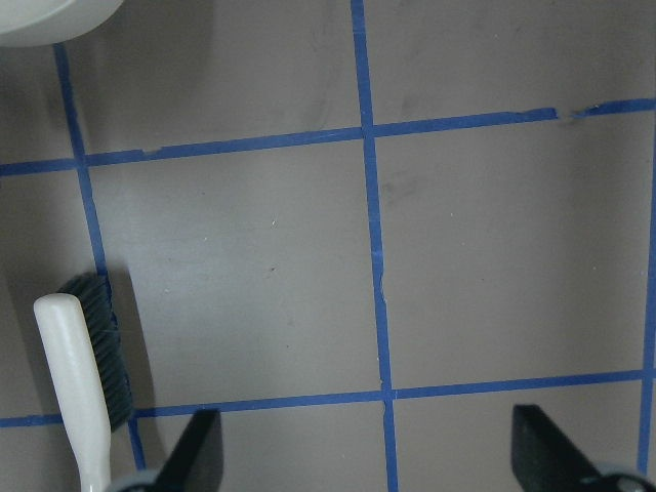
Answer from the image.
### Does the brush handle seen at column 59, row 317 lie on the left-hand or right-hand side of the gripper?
The side of the gripper that the brush handle is on is the left.

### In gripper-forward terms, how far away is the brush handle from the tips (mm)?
The remaining forward travel before the fingers are even with the brush handle is 209 mm.

